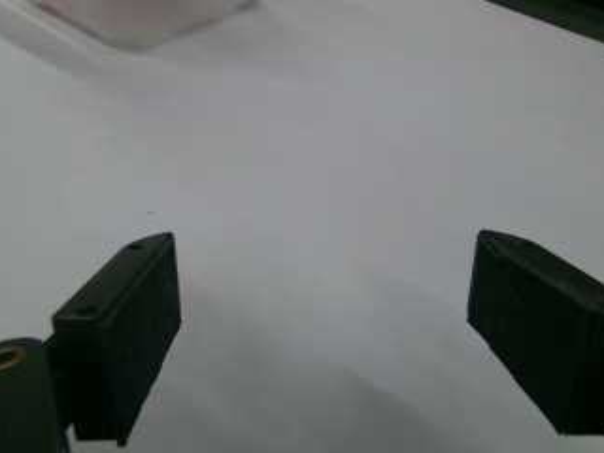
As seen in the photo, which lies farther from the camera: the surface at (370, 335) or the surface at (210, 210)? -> the surface at (210, 210)
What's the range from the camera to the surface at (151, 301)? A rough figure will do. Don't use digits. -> eight centimetres
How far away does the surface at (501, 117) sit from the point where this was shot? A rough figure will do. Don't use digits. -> twenty-five centimetres
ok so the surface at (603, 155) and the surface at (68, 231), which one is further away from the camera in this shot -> the surface at (603, 155)
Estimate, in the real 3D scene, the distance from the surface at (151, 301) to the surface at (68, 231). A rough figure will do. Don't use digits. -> eight centimetres
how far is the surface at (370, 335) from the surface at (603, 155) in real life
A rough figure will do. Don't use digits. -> twenty centimetres
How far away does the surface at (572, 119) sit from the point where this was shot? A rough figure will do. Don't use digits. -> twenty-six centimetres
